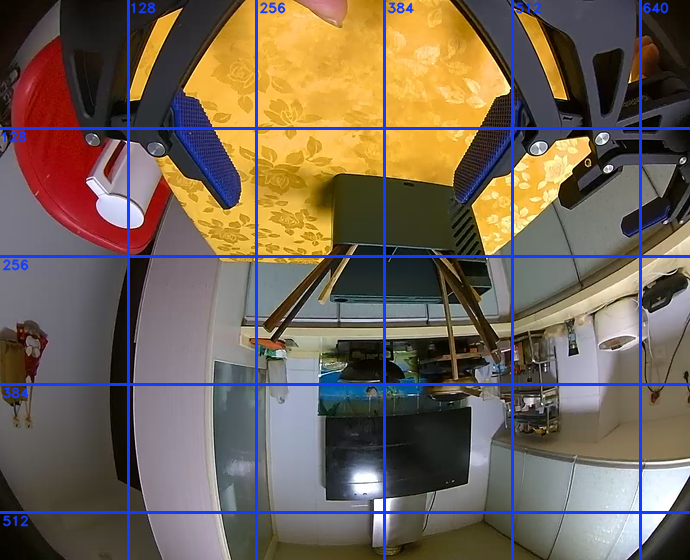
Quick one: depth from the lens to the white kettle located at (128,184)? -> 38.7 centimetres.
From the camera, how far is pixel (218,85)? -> 20.2 centimetres.
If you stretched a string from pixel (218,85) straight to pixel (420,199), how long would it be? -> 29.6 centimetres.
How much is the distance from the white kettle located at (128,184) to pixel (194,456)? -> 75.8 centimetres.
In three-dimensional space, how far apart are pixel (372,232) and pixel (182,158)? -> 26.2 centimetres.
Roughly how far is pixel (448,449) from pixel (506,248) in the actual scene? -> 114.6 centimetres.
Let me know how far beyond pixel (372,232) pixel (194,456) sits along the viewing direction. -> 24.8 centimetres.
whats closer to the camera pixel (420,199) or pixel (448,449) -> Pixel (420,199).
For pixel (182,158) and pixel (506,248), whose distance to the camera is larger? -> Pixel (506,248).
